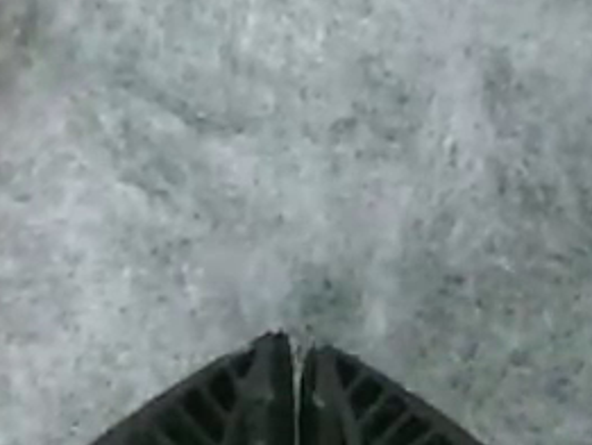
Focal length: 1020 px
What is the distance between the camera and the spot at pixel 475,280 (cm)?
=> 13.7 cm.
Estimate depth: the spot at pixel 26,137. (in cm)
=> 13.4 cm.
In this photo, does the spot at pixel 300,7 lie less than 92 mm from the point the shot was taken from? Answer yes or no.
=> No.
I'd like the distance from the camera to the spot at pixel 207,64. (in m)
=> 0.135 m.
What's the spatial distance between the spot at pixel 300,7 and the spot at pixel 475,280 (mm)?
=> 43 mm.
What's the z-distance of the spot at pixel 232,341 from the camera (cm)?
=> 13.6 cm.
